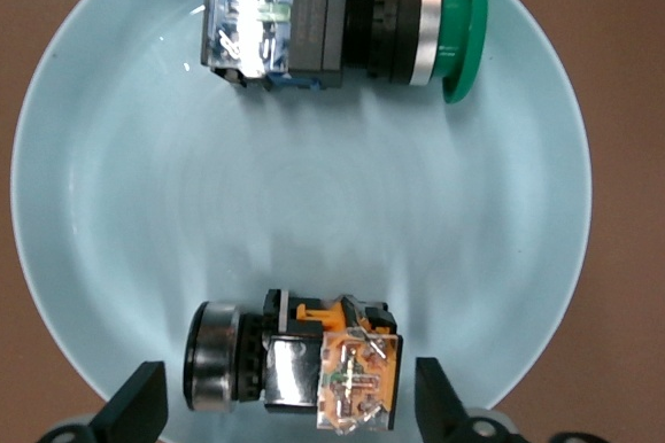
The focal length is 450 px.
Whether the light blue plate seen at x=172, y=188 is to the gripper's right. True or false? false
